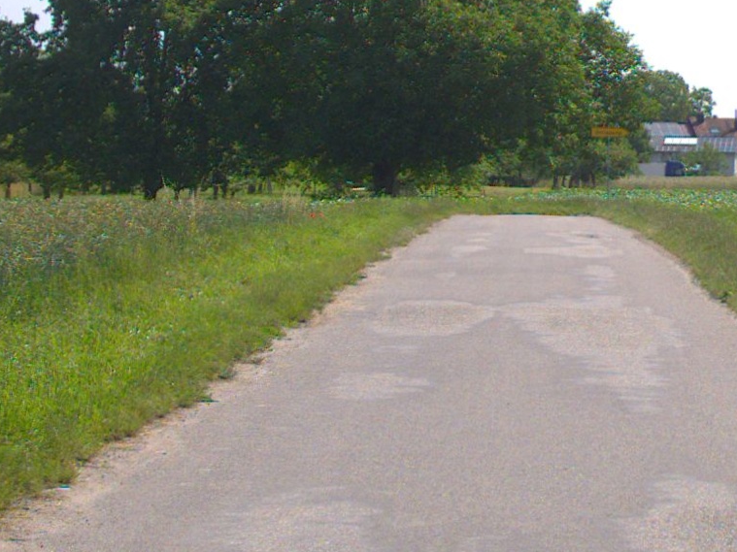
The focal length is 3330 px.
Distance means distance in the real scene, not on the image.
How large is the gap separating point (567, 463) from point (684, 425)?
7.70 feet

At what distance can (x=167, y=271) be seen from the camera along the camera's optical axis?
29644 mm

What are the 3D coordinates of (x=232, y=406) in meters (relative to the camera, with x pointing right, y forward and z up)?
(-0.79, 19.29, -0.75)

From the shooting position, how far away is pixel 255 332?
2383 cm

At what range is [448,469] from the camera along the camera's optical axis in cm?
1551

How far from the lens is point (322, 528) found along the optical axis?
13250 millimetres

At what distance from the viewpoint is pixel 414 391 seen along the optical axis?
2008cm

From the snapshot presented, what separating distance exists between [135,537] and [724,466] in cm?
389

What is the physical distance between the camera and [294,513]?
13782mm

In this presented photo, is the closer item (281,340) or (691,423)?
(691,423)

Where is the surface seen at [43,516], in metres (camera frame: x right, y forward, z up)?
(-1.32, 13.60, -0.97)

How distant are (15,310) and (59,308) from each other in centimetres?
84

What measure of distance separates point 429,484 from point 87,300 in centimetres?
1070

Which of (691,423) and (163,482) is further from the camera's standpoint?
(691,423)

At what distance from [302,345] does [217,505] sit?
33.5 feet

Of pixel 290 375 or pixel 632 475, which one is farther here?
pixel 290 375

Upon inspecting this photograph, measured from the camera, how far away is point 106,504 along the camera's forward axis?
47.8 feet

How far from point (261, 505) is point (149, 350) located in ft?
21.2

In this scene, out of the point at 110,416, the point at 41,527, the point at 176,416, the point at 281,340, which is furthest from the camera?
the point at 281,340

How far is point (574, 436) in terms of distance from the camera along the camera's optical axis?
1723cm

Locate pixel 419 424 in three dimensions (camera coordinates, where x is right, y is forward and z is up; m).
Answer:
(0.27, 17.84, -0.79)

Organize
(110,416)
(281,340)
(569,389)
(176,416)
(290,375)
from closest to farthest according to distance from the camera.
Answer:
(110,416)
(176,416)
(569,389)
(290,375)
(281,340)

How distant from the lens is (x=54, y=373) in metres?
19.0
